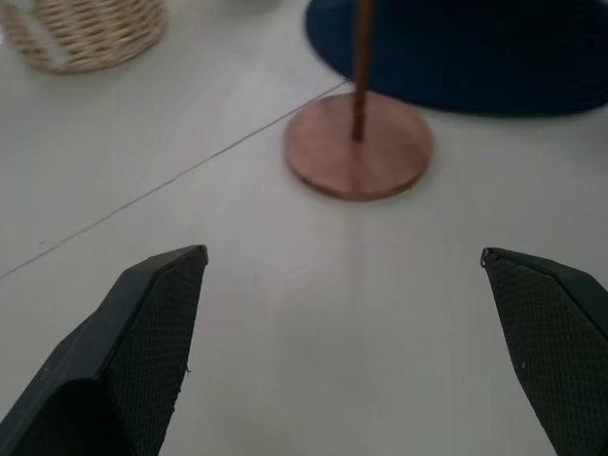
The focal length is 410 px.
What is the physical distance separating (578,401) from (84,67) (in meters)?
0.54

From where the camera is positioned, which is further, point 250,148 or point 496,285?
point 250,148

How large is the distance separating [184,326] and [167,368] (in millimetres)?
11

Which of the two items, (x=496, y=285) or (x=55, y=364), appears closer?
(x=55, y=364)

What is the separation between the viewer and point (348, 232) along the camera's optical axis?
0.33 meters

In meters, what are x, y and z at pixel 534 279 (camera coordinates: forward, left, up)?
(0.080, -0.046, -0.010)

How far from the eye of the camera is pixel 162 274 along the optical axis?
7.6 centimetres

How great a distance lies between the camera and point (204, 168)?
0.38 metres

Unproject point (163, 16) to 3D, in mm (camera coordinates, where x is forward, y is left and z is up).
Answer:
(525, 183, 275)

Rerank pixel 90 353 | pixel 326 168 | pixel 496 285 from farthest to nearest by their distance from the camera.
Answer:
pixel 326 168
pixel 496 285
pixel 90 353

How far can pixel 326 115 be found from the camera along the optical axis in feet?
1.35

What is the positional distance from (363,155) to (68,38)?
0.35 m

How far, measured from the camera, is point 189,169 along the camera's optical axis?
377 millimetres

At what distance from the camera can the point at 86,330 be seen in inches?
2.51

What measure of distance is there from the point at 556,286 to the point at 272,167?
32.3 cm

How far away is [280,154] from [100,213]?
0.552ft

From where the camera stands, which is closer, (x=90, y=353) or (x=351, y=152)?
(x=90, y=353)

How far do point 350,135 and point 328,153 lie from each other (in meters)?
0.03

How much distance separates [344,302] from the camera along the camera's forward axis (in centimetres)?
27.6

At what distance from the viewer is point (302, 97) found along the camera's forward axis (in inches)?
17.60

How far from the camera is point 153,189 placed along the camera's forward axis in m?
0.36

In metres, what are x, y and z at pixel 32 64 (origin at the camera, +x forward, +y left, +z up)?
(0.464, 0.313, 0.189)

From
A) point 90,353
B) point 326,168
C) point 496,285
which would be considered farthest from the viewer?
point 326,168
